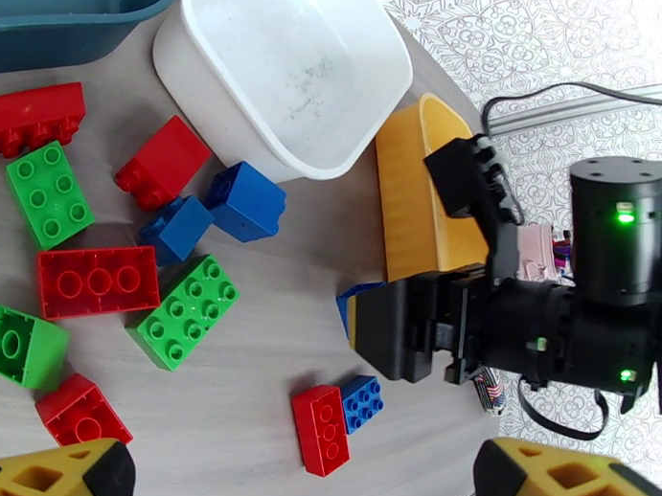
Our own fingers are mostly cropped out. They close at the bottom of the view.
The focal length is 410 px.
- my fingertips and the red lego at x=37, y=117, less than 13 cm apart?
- No.
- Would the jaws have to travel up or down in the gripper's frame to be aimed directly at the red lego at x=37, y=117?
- Up.
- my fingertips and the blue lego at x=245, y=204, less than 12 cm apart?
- No.
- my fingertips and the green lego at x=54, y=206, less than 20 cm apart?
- Yes.
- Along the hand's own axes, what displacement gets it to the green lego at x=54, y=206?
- Left by 11.6 cm / up by 3.9 cm / forward by 10.7 cm.
